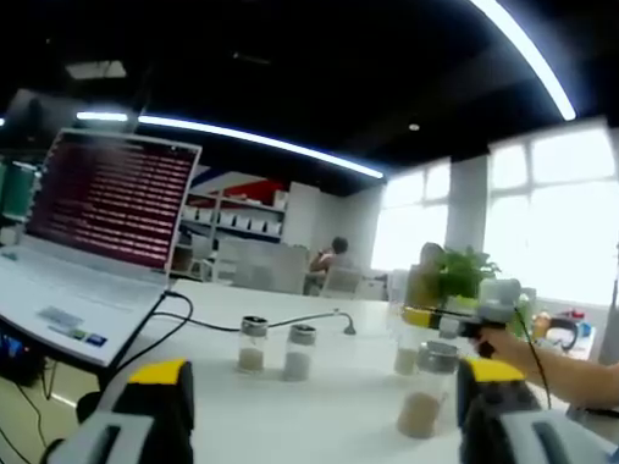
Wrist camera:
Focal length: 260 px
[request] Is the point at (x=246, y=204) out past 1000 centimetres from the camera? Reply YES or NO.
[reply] NO.
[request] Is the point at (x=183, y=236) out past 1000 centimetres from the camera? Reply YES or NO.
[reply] NO.
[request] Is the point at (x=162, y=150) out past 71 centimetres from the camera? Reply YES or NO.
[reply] NO.
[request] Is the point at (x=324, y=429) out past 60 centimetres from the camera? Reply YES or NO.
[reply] NO.
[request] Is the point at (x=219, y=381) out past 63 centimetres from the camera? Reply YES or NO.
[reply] NO.
